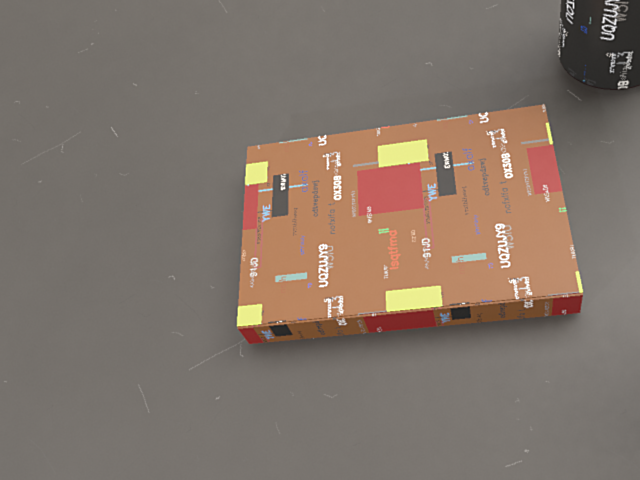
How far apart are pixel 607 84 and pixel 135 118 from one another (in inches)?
12.24

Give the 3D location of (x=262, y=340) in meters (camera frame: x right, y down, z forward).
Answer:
(-0.032, 0.056, 0.424)

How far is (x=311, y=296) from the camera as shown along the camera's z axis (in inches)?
16.12

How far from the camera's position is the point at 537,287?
0.384 meters

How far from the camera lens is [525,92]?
1.558 ft

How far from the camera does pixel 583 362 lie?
15.05 inches

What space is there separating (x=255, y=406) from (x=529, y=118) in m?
0.222

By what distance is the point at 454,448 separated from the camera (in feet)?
1.229

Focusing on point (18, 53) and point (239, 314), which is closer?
point (239, 314)

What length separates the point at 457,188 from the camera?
424mm

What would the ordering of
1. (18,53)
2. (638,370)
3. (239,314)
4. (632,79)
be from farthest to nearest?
(18,53) → (632,79) → (239,314) → (638,370)

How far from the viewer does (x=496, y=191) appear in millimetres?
418

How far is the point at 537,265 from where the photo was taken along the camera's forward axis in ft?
1.280

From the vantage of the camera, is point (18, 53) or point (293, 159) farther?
point (18, 53)

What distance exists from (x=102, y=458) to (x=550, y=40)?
1.212ft

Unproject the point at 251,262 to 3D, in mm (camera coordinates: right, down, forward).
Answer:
(-38, 13, 429)

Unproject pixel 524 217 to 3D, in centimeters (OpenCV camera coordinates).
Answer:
(10.8, -1.2, 40.6)

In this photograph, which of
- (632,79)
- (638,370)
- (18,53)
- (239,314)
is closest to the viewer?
(638,370)

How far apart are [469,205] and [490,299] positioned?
0.189ft

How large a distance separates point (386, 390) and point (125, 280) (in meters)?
0.177

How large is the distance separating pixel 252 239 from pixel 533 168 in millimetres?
161

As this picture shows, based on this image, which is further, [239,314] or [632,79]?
[632,79]

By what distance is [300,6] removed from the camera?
559mm
